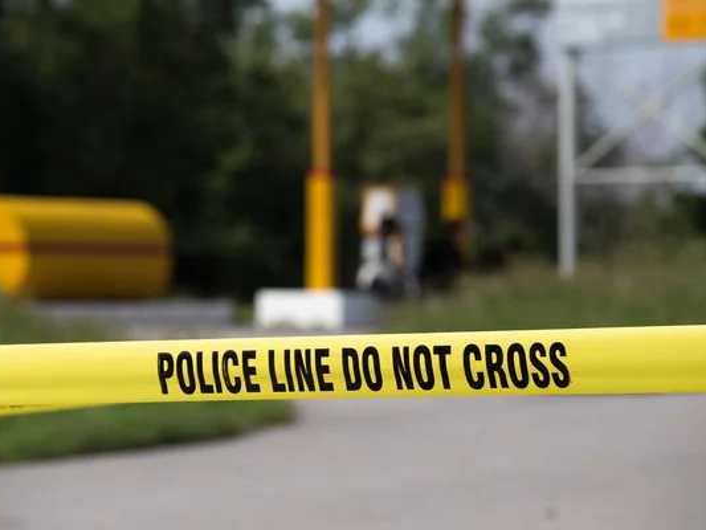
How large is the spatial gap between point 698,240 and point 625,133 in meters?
2.74

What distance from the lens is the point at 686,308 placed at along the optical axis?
65.5 feet

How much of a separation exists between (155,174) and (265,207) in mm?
3467

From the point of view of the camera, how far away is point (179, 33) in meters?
42.5

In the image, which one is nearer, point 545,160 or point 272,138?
point 272,138

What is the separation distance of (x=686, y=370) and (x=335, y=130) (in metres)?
47.5

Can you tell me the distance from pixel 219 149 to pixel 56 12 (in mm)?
5112

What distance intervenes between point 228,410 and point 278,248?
3008 cm

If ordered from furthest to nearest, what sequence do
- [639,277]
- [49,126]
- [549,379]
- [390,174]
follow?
[390,174] → [49,126] → [639,277] → [549,379]

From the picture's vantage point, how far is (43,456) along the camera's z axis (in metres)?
10.8

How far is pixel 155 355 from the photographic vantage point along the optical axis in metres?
5.48

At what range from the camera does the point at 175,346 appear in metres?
5.50

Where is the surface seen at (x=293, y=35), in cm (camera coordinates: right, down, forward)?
(-209, -804, 6146)

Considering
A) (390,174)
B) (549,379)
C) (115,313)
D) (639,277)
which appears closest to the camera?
(549,379)

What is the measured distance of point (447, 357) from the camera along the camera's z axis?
526 centimetres

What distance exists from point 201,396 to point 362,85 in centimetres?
4875

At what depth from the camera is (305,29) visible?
61.0 meters

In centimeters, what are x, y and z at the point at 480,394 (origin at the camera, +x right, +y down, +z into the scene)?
(38, 39, 529)

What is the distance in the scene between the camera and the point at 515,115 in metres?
62.1

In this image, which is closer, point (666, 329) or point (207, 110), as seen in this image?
point (666, 329)

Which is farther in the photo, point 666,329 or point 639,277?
point 639,277

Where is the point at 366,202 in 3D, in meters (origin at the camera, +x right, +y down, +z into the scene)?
(0.24, -1.14, 31.69)

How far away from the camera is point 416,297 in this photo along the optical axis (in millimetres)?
25334
